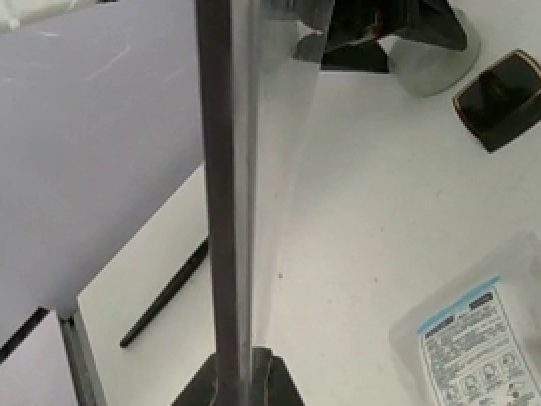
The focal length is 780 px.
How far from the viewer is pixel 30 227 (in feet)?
2.85

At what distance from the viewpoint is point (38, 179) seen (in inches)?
33.43

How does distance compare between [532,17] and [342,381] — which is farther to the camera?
[532,17]

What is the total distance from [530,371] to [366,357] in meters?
0.16

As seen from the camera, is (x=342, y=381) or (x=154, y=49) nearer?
(x=342, y=381)

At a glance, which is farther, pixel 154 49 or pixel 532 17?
pixel 154 49

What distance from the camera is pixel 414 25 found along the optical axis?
56.9 centimetres

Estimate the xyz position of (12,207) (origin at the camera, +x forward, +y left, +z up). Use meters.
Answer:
(0.852, 0.278, -0.005)

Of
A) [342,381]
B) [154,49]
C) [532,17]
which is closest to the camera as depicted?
[342,381]

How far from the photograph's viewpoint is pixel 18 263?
0.88 metres

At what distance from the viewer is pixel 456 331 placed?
1.486 ft

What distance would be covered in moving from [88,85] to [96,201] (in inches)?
5.23

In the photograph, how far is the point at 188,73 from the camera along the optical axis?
0.86 metres

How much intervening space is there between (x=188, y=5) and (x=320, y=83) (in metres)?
0.16

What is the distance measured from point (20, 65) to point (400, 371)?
0.50 metres

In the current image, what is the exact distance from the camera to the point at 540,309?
0.45 meters

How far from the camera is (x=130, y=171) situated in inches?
34.78

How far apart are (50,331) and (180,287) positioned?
0.701 ft

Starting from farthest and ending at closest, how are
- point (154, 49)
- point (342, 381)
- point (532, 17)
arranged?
point (154, 49) → point (532, 17) → point (342, 381)

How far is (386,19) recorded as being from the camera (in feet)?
1.91

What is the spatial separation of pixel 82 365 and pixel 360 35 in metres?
0.44

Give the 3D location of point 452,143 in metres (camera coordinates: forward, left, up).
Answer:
(0.616, -0.142, 0.046)

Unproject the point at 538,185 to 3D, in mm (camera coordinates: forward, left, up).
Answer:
(533, -182, 12)
